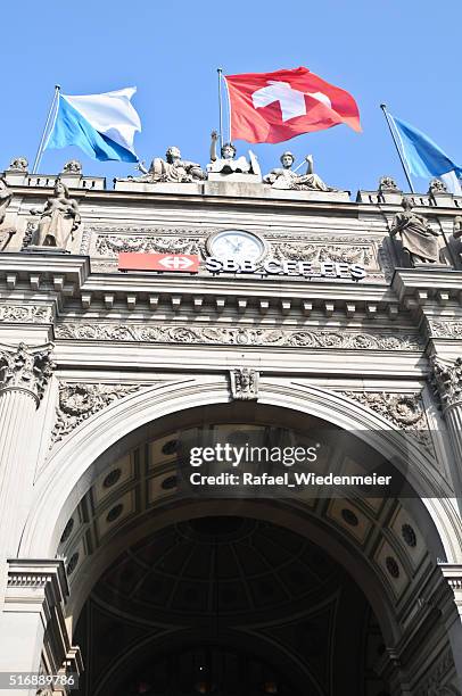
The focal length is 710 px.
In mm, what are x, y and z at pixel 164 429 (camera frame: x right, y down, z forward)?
(-1617, 1976, 17344)

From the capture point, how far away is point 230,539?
26.5m

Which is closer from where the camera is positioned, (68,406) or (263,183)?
(68,406)

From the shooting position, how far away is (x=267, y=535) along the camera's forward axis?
2603 centimetres

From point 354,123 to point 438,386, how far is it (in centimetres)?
1085

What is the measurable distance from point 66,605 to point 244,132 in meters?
15.6

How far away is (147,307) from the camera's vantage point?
18344mm

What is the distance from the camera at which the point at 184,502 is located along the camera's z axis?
20.3 meters

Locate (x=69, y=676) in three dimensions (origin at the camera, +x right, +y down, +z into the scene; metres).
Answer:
(-3.69, 7.52, 16.36)

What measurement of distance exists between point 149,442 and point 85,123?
39.3 feet

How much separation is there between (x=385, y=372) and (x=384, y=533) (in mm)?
4179

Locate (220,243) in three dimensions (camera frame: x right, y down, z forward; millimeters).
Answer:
(-312, -3006, 20609)

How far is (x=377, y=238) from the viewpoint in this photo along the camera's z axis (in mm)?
21406

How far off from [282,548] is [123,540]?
26.7 feet

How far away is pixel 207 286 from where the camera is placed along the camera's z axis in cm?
1841

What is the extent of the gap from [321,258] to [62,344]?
25.7 feet

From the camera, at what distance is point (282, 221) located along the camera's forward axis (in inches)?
847

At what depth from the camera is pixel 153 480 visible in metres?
19.1

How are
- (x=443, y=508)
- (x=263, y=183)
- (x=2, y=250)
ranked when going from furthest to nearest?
(x=263, y=183)
(x=2, y=250)
(x=443, y=508)

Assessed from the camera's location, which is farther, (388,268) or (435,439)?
(388,268)

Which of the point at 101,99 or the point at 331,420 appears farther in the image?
the point at 101,99

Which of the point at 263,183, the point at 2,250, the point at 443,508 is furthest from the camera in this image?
the point at 263,183

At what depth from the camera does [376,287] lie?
18906mm
